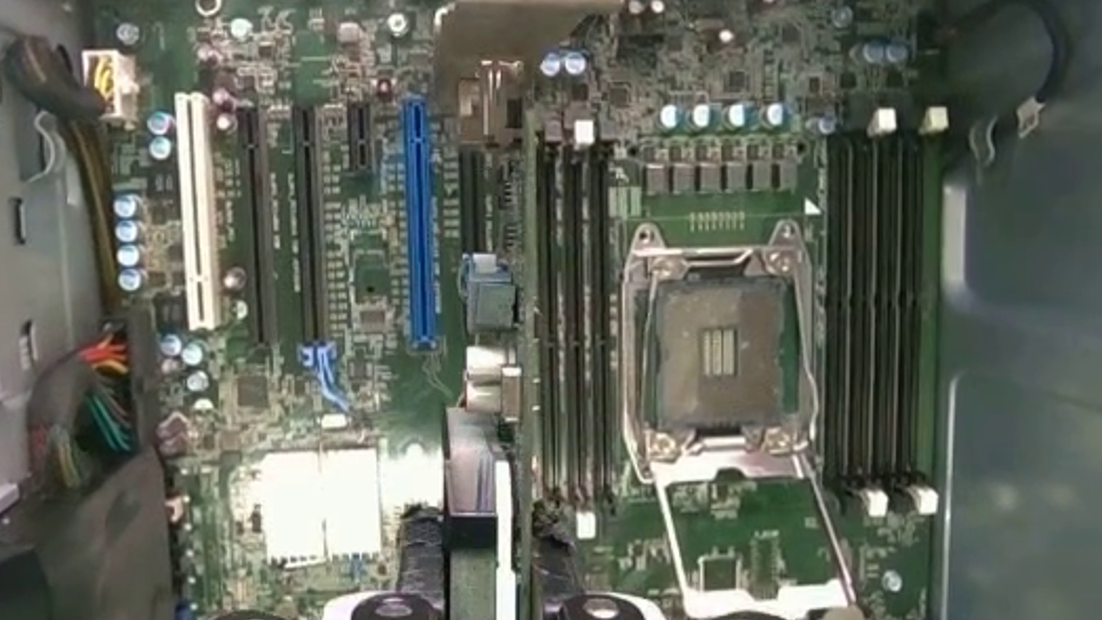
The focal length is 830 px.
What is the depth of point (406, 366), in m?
0.322
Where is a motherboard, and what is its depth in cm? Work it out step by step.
Pixel: (674, 274)
Endpoints: (153, 308), (933, 287)
Apparent span = sqrt((933 - 153)^2 + (308 - 287)^2) = 780 px
Real span: about 30.5 cm
Depth = focal length * real span / apparent span = 830 * 30.5 / 780 = 32.5 cm
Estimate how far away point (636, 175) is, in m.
0.319
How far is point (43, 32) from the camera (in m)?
0.273
